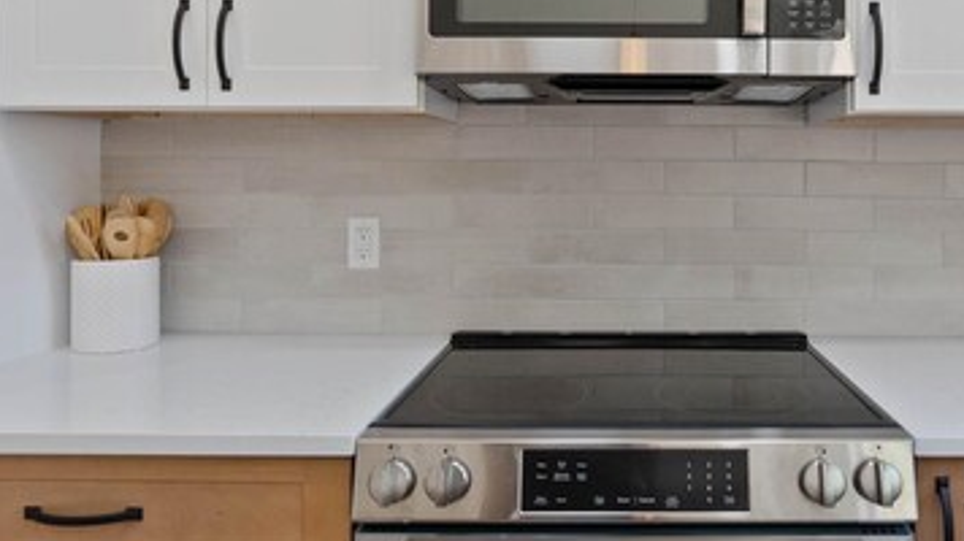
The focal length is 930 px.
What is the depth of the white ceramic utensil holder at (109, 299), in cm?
176.3
